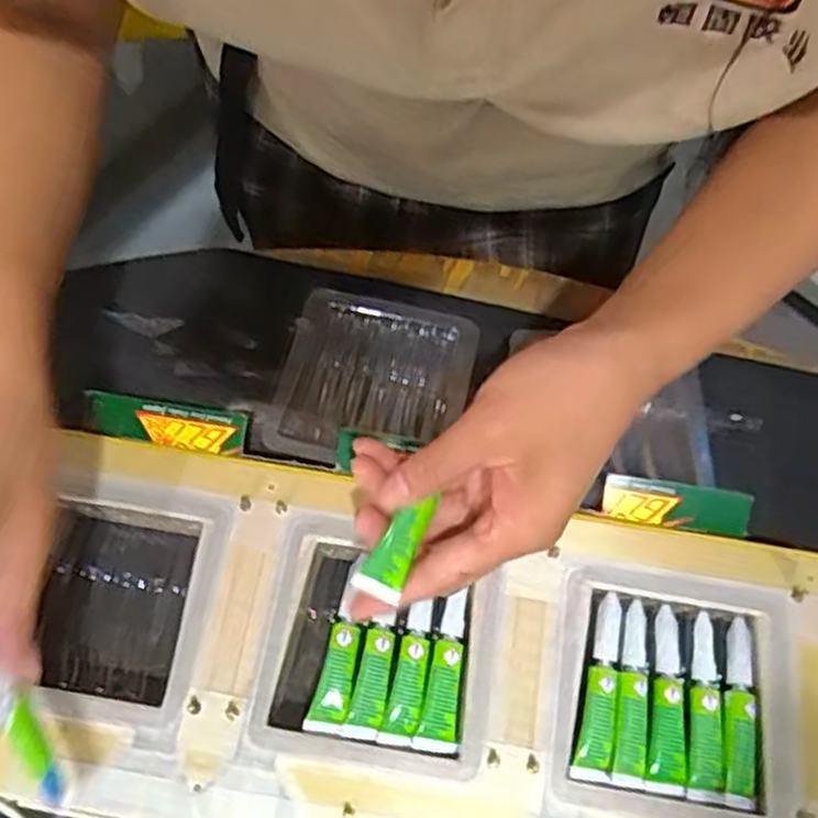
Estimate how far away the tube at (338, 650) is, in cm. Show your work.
Opposite edges: (359, 559), (306, 731)
True size ≈ 8.5 cm
Apparent size = √((359 − 306)² + (731 − 559)²) = 180 px
Focal length ≈ 810 px
Distance from the camera = focal length × true size ÷ apparent size = 810 × 8.5 ÷ 180 = 38.2 cm
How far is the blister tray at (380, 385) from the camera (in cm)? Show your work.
Opposite edges: (279, 368), (463, 408)
True size ≈ 10.8 cm
Apparent size = √((463 − 279)² + (408 − 368)²) = 188 px
Distance from the camera = focal length × true size ÷ apparent size = 810 × 10.8 ÷ 188 = 46.5 cm
